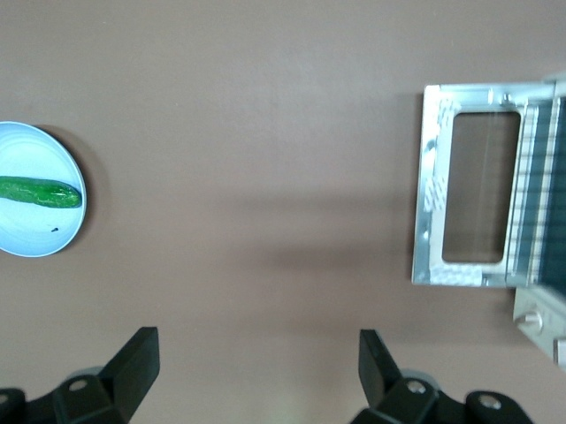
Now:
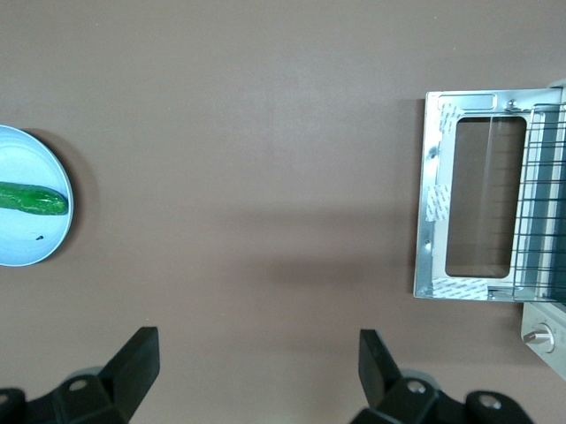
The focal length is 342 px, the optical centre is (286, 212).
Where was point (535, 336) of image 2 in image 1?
[525, 318]
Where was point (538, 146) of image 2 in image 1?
[531, 139]
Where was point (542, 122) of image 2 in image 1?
[535, 116]
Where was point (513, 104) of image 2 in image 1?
[508, 99]
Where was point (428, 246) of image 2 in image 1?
[425, 234]
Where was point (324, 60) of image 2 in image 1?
[326, 56]
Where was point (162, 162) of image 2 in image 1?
[170, 157]
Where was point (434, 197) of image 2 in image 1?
[432, 188]
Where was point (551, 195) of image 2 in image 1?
[543, 187]
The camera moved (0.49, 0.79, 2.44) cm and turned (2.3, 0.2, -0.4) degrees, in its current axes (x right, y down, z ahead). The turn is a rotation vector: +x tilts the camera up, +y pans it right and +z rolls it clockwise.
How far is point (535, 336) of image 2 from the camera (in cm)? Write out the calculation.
Match in image 1: (525, 318)
Lens distortion: small
Without the rotation = (525, 318) rotated by (-2.3, -0.2, 0.4) degrees = (526, 335)
Parallax in x = 526 − 535 = -9 px, too small to triangulate
Depth by eye ≈ 44.0 cm
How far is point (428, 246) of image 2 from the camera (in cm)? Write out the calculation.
Match in image 1: (425, 234)
Lens distortion: small
Without the rotation = (425, 234) rotated by (-2.3, -0.2, 0.4) degrees = (424, 249)
Parallax in x = 424 − 428 = -4 px, too small to triangulate
Depth by eye ≈ 48.6 cm
